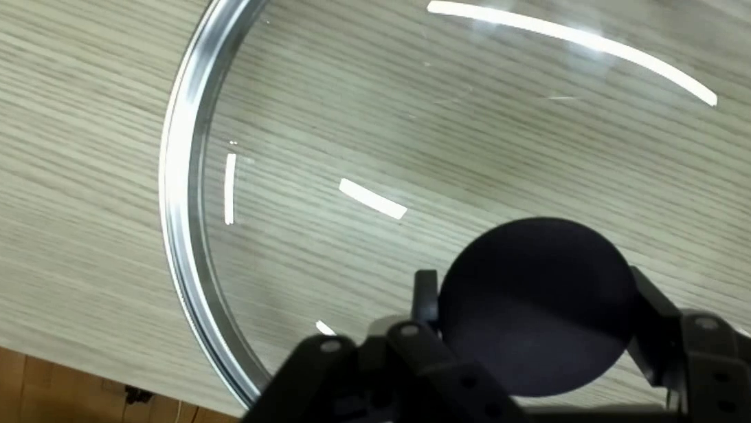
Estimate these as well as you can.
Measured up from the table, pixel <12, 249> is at 0.0 cm.
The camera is 22.7 cm above the table.
